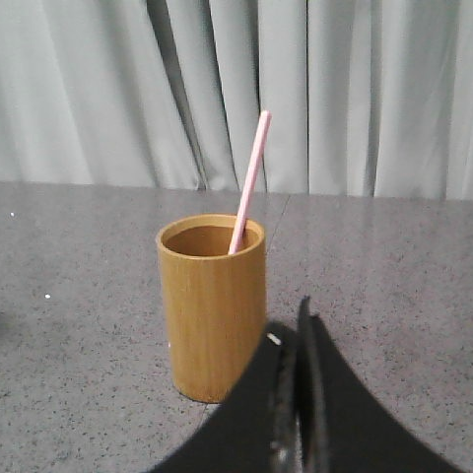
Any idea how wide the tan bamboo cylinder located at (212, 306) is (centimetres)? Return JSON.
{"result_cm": 7.6}
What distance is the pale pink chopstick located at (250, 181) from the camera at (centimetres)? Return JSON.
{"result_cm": 37.5}
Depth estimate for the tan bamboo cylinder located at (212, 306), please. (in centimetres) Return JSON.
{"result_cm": 34.7}
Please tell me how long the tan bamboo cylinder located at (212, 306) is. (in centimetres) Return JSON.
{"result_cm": 14.9}
